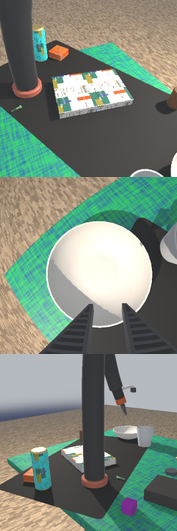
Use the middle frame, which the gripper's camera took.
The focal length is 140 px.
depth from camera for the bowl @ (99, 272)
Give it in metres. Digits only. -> 0.250
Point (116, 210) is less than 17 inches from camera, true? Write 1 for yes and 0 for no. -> 1
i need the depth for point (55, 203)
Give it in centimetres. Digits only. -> 95.6
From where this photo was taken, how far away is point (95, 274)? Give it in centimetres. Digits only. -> 25.1
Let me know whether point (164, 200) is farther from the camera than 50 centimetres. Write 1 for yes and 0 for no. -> 0
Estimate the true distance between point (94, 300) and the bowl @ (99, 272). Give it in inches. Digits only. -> 2.1
